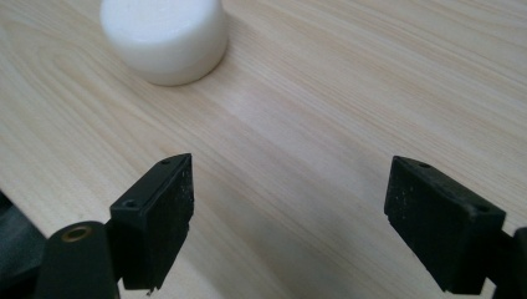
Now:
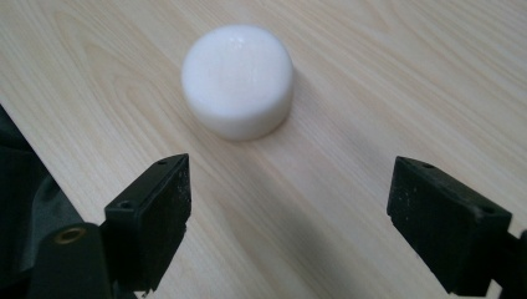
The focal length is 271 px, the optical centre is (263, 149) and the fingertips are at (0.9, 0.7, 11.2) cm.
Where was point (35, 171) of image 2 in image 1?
out of view
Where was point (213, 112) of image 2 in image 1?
[135, 42]
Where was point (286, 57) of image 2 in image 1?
out of view
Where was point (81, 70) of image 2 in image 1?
[1, 46]
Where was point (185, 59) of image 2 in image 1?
[103, 1]
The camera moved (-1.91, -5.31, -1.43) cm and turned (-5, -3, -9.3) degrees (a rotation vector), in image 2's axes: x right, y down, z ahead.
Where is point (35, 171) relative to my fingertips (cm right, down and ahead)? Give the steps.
In image 1: out of view, so can't triangulate
Depth by eye ≈ 18.8 cm
Right of the camera ≈ -16.0 cm
Down from the camera ≈ 1.5 cm
Offset = (right, down, depth) − fingertips = (-16.0, 1.5, 18.8) − (0.9, 0.7, 11.2) = (-16.9, 0.8, 7.6) cm
Between the fingers? no
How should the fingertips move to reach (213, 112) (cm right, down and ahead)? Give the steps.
In image 1: (135, 42)
Lens distortion: small
Corrected for the turn = (135, 42) rotated by (5, 3, 9.3) degrees = (168, -2)
Shift in y = -2 − 112 = -114 px
Pixels from centre = -2 − 149 = -151 px
Depth = (focal length × move down − pixels from centre × move ahead) ÷ shift = (271 × (-5.31) − (-151) × (-1.43)) ÷ (-114) = (-1439.01 − 215.93) ÷ (-114) = -1654.94 ÷ (-114) = 14.5 cm
Right of the camera = (x − centre x) × depth ÷ focal length = (213 − 263) × 14.5 ÷ 271 = -2.7 cm
Down from the camera = (y − centre y) × depth ÷ focal length = (112 − 149) × 14.5 ÷ 271 = -2.0 cm
Offset = (right, down, depth) − fingertips = (-2.7, -2.0, 14.5) − (0.9, 0.7, 11.2) = (-3.6, -2.7, 3.3) cm
Between the fingers? no
